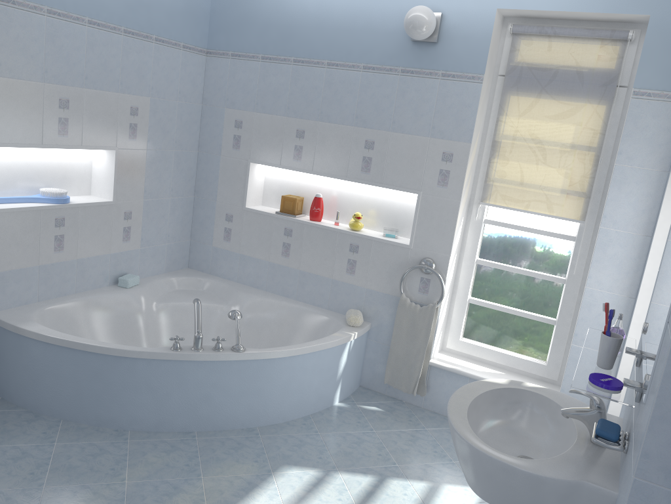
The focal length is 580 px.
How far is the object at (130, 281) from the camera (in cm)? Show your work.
Endpoints: (118, 281), (139, 281)
Real span ≈ 14.2 cm
Span in the image = 139 - 118 = 21 px
Distance = focal length × real span / span in the image = 580 × 14.2 / 21 = 392.2 cm
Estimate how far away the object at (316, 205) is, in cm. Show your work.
Endpoints: (319, 193), (315, 221)
Real span ≈ 19.2 cm
Span in the image = √((319 - 315)² + (221 - 193)²) = 28 px
Distance = focal length × real span / span in the image = 580 × 19.2 / 28 = 397.7 cm
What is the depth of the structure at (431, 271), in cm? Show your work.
Endpoints: (401, 277), (444, 294)
Real span ≈ 28.2 cm
Span in the image = √((444 - 401)² + (294 - 277)²) = 46 px
Distance = focal length × real span / span in the image = 580 × 28.2 / 46 = 355.6 cm
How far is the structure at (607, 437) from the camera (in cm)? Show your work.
Endpoints: (592, 429), (628, 440)
Real span ≈ 10.4 cm
Span in the image = √((628 - 592)² + (440 - 429)²) = 38 px
Distance = focal length × real span / span in the image = 580 × 10.4 / 38 = 158.7 cm
